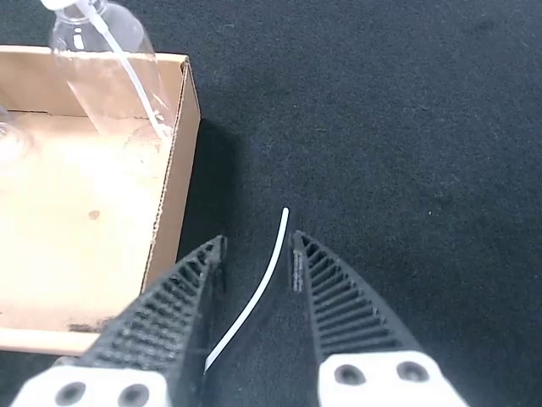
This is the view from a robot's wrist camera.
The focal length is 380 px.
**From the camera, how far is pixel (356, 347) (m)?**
0.092 meters.

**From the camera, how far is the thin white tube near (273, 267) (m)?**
0.205 meters.

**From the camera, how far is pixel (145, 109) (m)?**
0.182 meters.

